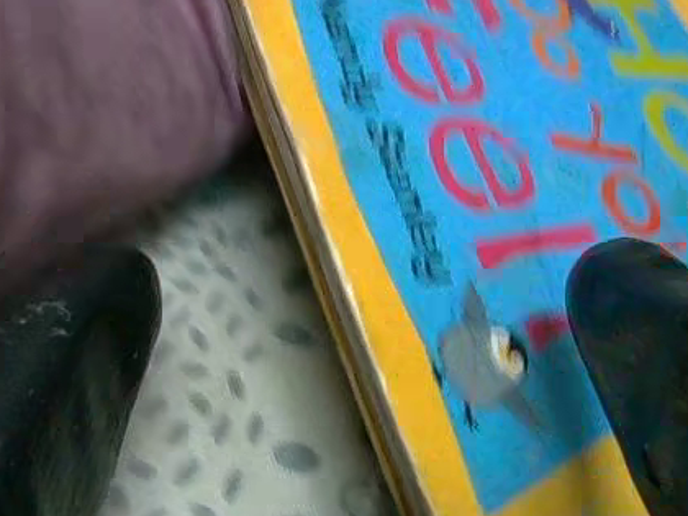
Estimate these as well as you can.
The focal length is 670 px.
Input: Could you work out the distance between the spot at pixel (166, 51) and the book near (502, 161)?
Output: approx 6.9 centimetres
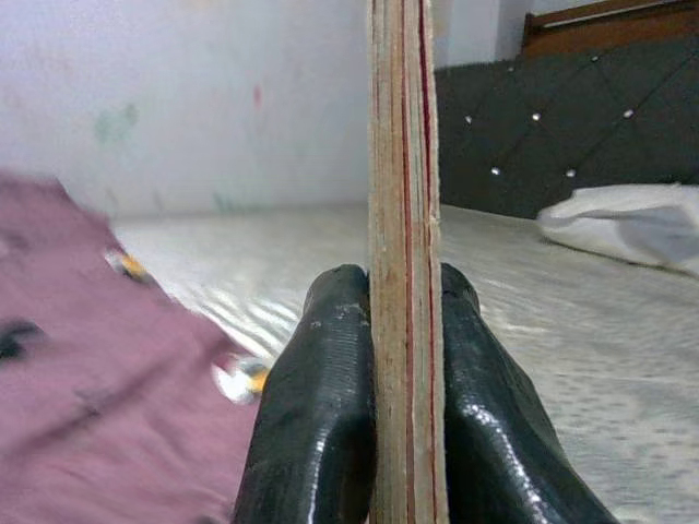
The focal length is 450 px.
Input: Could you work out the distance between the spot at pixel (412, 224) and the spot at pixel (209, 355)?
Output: approx 45.9 centimetres
